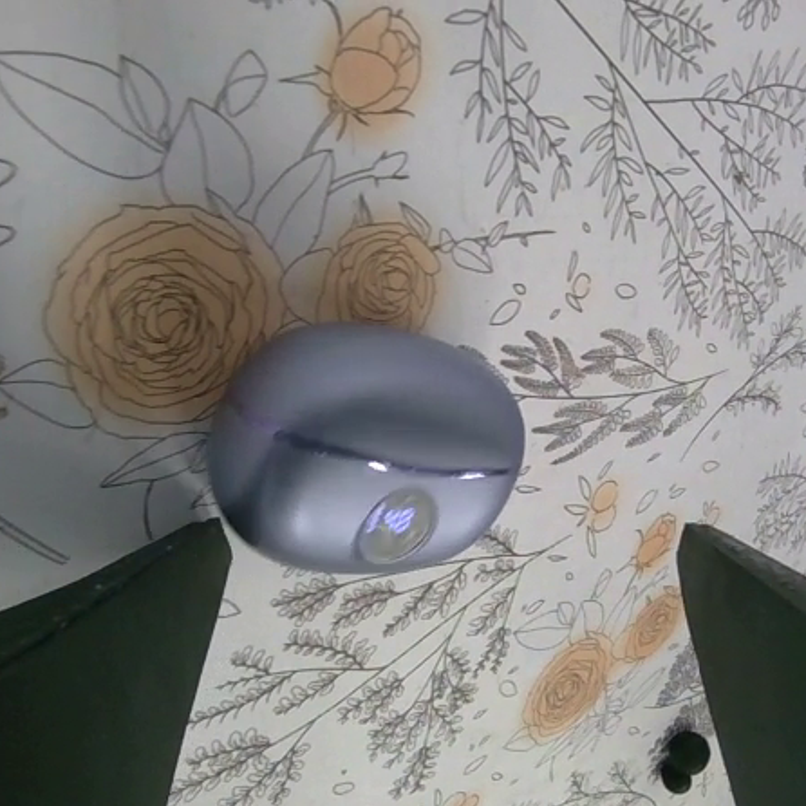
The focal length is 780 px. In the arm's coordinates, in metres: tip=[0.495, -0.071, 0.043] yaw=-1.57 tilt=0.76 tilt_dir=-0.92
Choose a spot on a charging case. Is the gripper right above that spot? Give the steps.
Charging case: pixel (365, 440)
Going straight down, the gripper lands at: (439, 531)
Offset right in the picture ≈ -0.016 m
Offset up in the picture ≈ 0.024 m
Picture right, in the arm's axes = (cos(yaw), sin(yaw)) = (cos(-1.57), sin(-1.57)) = (0.001, -1.000)
Picture up, in the arm's axes = (-sin(yaw), cos(yaw)) = (1.000, 0.001)
Move = offset right × picture right + offset up × picture up = -0.016 × (0.001, -1.000) + 0.024 × (1.000, 0.001) = (0.024, 0.016) m
Target = tip + move = (0.495, -0.071) + (0.024, 0.016) = (0.519, -0.055) m
Distance to move = √(0.024² + 0.016²) = 0.029 m
Lined up (within 0.02 m)? 0.029 ≥ 0.02, so no
